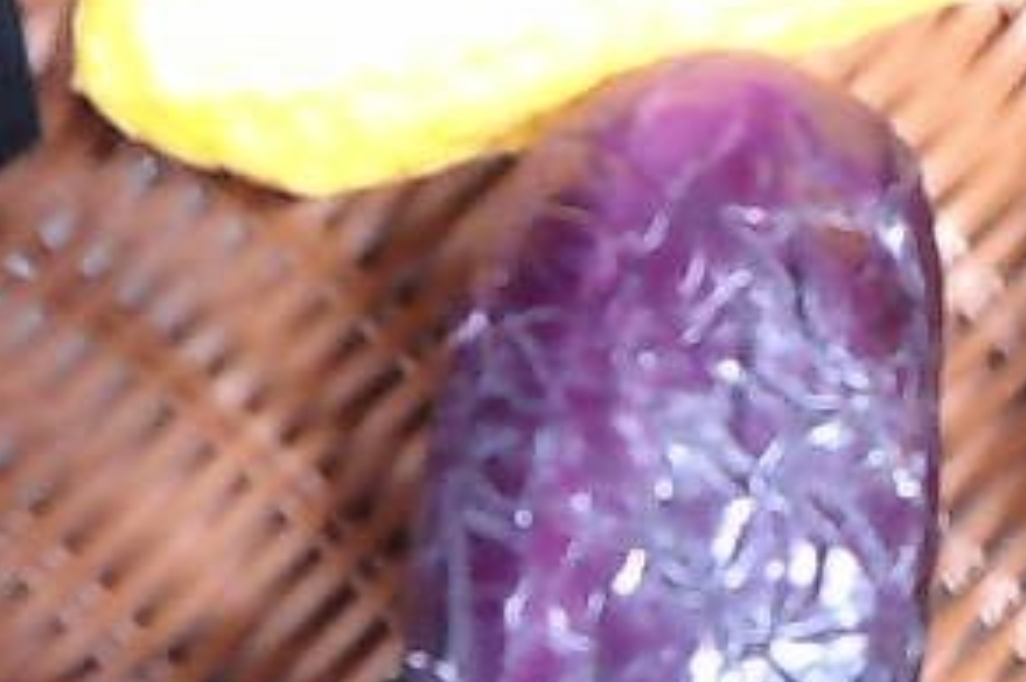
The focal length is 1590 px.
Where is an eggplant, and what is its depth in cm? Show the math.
Position in the image: (670, 645)
Opposite edges: (407, 635), (916, 676)
Apparent size = √((916 − 407)² + (676 − 635)²) = 511 px
Physical size ≈ 3.2 cm
Distance = focal length × physical size ÷ apparent size = 1590 × 3.2 ÷ 511 = 10.0 cm
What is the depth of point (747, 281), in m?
0.098
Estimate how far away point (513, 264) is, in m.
0.102
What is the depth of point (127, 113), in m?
0.134
